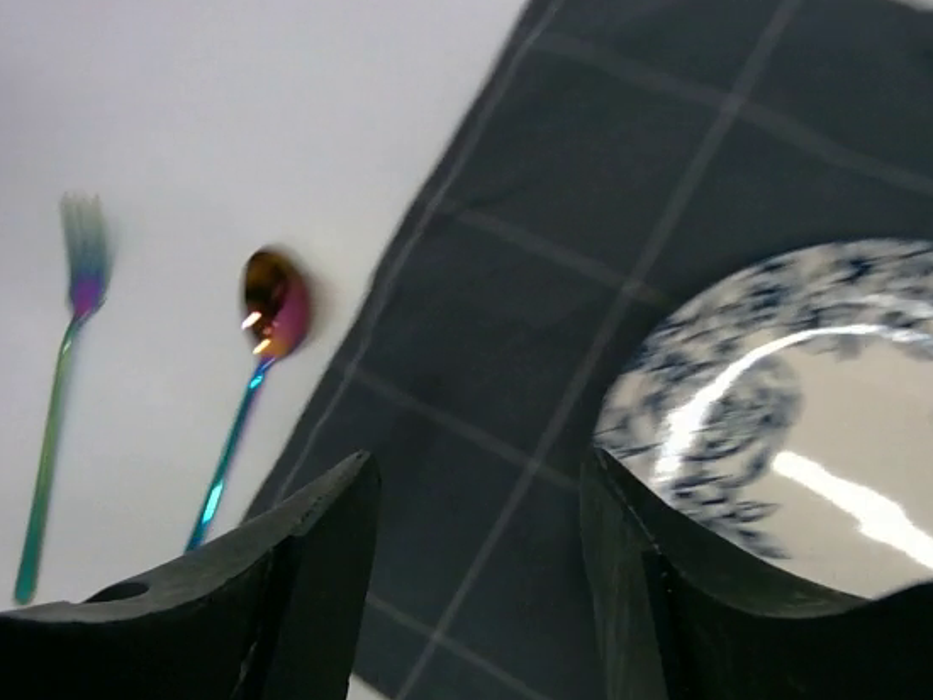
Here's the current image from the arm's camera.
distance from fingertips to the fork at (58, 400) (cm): 30.3
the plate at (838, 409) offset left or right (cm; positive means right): 14.1
